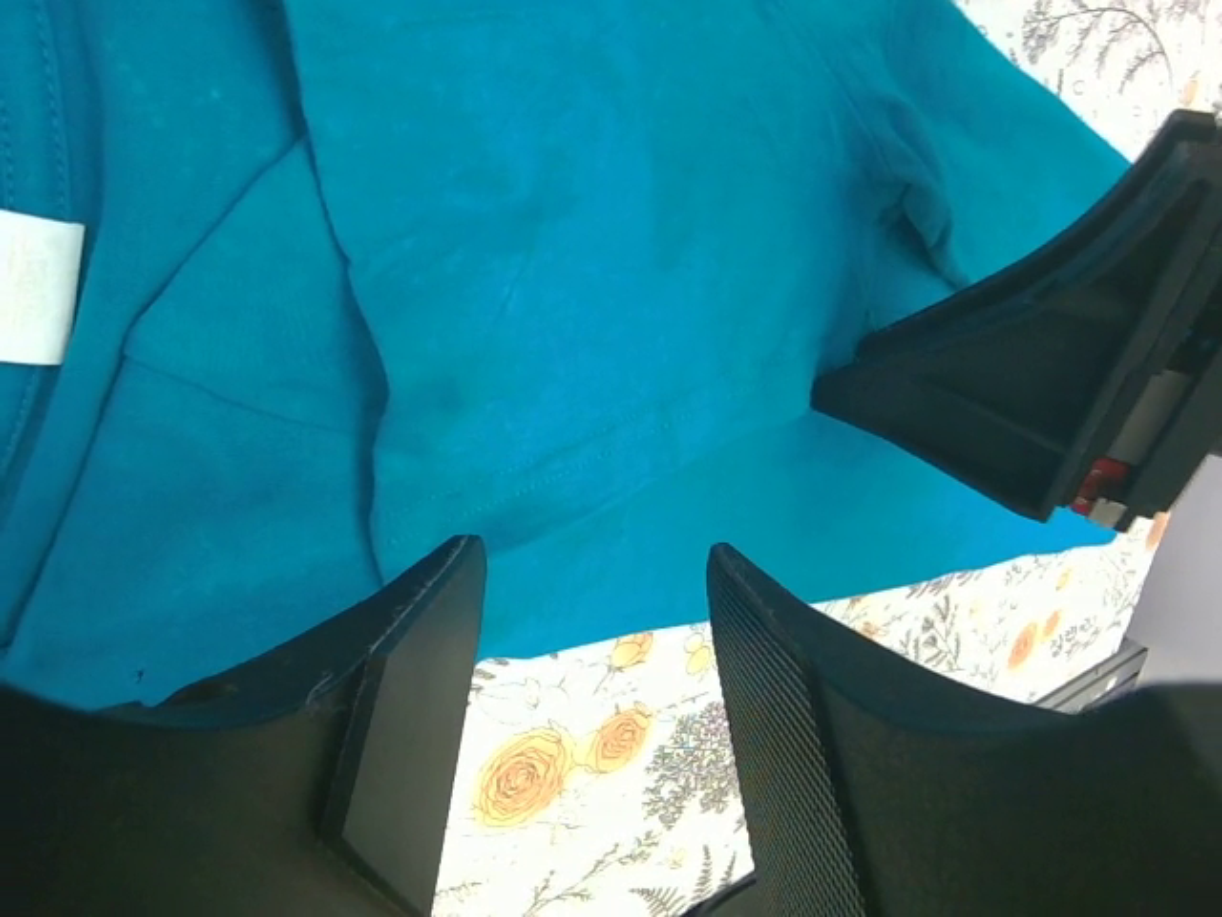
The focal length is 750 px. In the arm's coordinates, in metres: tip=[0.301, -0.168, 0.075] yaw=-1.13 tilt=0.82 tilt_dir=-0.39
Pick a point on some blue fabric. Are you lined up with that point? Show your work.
Blue fabric: pixel (506, 272)
Going straight down, the gripper lands at: (460, 477)
Error right in the image ≈ 0.015 m
Error up in the image ≈ 0.050 m
Image right, in the arm's axes = (cos(yaw), sin(yaw)) = (cos(-1.13), sin(-1.13)) = (0.427, -0.904)
Image up, in the arm's axes = (-sin(yaw), cos(yaw)) = (0.904, 0.427)
Move = error right × image right + error up × image up = 0.015 × (0.427, -0.904) + 0.050 × (0.904, 0.427) = (0.052, 0.008) m
New position = tip + move = (0.301, -0.168) + (0.052, 0.008) = (0.353, -0.160) m
Distance to move = √(0.052² + 0.008²) = 0.053 m
Lined up (within 0.02 m)? 0.053 ≥ 0.02, so no
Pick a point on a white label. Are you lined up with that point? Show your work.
White label: pixel (41, 249)
Going straight down, the gripper lands at: (460, 477)
Error right in the image ≈ -0.076 m
Error up in the image ≈ 0.059 m
Image right, in the arm's axes = (cos(yaw), sin(yaw)) = (cos(-1.13), sin(-1.13)) = (0.427, -0.904)
Image up, in the arm's axes = (-sin(yaw), cos(yaw)) = (0.904, 0.427)
Move = error right × image right + error up × image up = -0.076 × (0.427, -0.904) + 0.059 × (0.904, 0.427) = (0.021, 0.094) m
New position = tip + move = (0.301, -0.168) + (0.021, 0.094) = (0.322, -0.074) m
Distance to move = √(0.021² + 0.094²) = 0.096 m
Lined up (within 0.02 m)? 0.096 ≥ 0.02, so no
